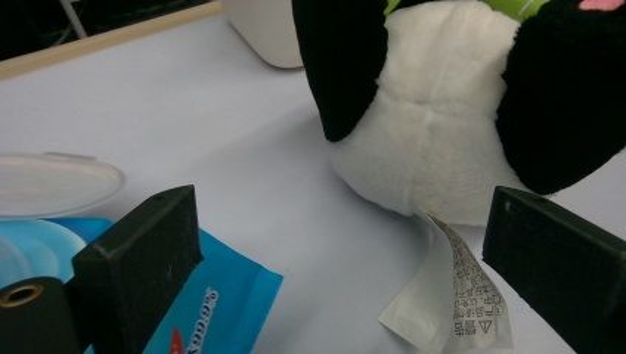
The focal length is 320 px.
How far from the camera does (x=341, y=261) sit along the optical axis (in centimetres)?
18.2

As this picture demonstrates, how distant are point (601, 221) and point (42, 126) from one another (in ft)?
1.35

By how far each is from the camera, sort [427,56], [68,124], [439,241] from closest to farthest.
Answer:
[427,56] < [439,241] < [68,124]

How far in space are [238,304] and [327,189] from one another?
10.5cm

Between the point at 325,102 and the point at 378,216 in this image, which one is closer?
the point at 325,102

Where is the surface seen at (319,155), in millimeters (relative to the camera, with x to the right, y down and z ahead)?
(5, -16, 238)

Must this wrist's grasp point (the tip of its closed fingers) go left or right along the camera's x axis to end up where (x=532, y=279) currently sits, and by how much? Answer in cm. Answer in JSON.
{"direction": "right", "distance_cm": 4.6}

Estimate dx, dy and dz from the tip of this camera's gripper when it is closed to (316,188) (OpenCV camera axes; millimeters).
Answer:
(-7, 0, 105)

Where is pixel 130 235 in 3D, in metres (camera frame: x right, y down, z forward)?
(-0.037, 0.012, 0.065)

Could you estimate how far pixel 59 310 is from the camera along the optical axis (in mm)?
54

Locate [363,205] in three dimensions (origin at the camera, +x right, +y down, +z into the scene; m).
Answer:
(0.033, 0.019, 0.209)

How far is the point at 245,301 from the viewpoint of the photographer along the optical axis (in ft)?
0.44

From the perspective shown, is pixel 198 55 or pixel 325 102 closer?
pixel 325 102

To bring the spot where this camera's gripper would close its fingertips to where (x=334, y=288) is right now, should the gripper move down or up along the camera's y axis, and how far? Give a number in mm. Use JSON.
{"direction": "down", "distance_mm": 52}

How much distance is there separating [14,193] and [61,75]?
0.721 ft

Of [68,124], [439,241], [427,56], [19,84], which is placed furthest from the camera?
[19,84]

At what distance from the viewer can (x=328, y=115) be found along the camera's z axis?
0.568 feet

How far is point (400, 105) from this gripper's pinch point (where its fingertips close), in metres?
0.07

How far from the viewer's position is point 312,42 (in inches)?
5.77

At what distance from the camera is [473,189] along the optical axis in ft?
0.53

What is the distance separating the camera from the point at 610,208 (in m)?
0.21

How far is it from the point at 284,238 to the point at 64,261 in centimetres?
10.8

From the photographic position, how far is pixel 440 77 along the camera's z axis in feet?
0.49

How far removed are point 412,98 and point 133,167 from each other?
0.19 metres

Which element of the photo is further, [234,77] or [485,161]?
[234,77]

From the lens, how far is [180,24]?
385mm

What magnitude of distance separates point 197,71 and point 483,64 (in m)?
0.26
